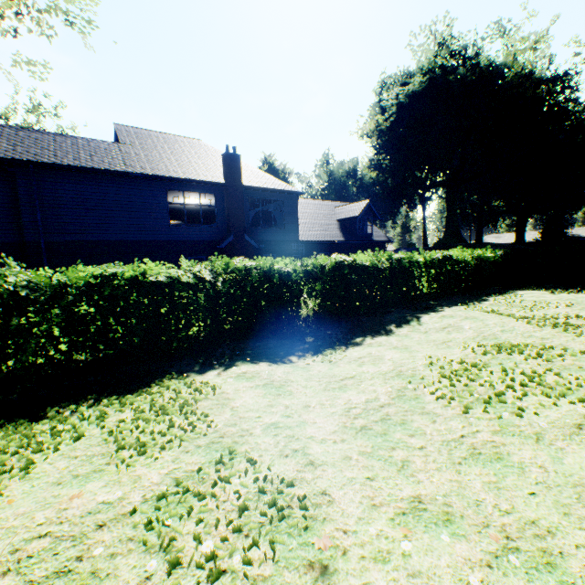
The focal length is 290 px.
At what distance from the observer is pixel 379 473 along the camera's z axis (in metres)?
3.35

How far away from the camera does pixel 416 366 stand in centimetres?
647

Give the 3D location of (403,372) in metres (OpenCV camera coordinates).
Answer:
(2.36, 1.70, 6.22)

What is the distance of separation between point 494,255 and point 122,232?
21.8 meters

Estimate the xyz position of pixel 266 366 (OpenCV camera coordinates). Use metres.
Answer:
(-0.60, 1.69, 6.73)

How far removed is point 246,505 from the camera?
2.79 metres

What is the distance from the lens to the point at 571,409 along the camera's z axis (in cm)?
446

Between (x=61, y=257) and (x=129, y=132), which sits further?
(x=129, y=132)

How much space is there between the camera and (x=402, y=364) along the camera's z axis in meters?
6.64

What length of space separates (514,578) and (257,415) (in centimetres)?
320

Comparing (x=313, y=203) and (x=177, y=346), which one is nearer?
(x=177, y=346)

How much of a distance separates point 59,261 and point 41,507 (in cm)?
1428

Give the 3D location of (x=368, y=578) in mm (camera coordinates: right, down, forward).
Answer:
(566, 2119, 2170)

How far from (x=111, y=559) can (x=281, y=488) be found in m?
1.52

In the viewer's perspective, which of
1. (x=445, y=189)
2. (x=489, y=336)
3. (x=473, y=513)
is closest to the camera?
(x=473, y=513)

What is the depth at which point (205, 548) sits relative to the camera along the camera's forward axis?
7.84 feet

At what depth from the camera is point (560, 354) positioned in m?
6.45

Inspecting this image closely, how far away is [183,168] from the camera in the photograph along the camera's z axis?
17.4 metres

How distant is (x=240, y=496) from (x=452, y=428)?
321 cm

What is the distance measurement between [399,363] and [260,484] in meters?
4.59

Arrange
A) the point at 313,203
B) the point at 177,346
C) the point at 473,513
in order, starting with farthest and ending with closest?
the point at 313,203, the point at 177,346, the point at 473,513

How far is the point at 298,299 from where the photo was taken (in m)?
9.98

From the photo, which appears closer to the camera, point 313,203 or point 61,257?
point 61,257
